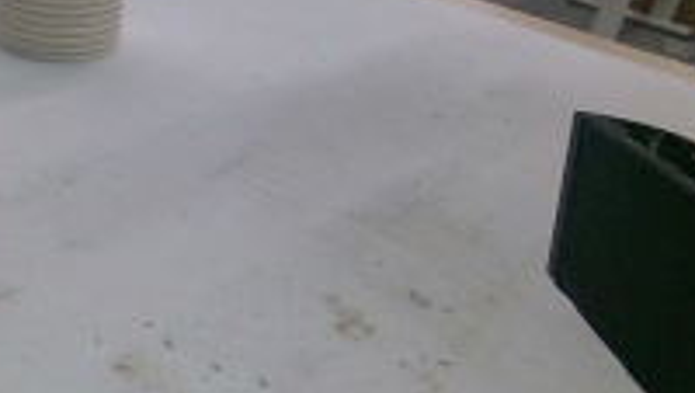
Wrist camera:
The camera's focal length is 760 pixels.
(1) distance from camera to the surface at (x=46, y=248)?
(A) 615 millimeters (B) 245 millimeters (C) 388 millimeters
Solution: B
(2) Depth to the surface at (x=363, y=15), please.
(A) 554 millimeters (B) 2426 millimeters (C) 1159 millimeters
Solution: A
(3) In the actual world, the surface at (x=265, y=74) is how far from the surface at (x=383, y=78)?
(A) 74 millimeters (B) 34 millimeters
Solution: A
(4) If you measured straight from the surface at (x=630, y=26) to the surface at (x=509, y=363) with a ruler, what would you get?
(A) 3206 millimeters (B) 6844 millimeters
Solution: A
(5) How far off is the surface at (x=630, y=26) from whoever took this picture?
(A) 3198 millimeters (B) 6026 millimeters
Solution: A
(6) The surface at (x=383, y=78) — depth?
(A) 304 millimeters (B) 139 millimeters (C) 450 millimeters (D) 206 millimeters
Solution: C
(7) Between the surface at (x=158, y=147) and the surface at (x=363, y=15), what's the distance?
(A) 274 millimeters (B) 463 millimeters (C) 784 millimeters
Solution: A
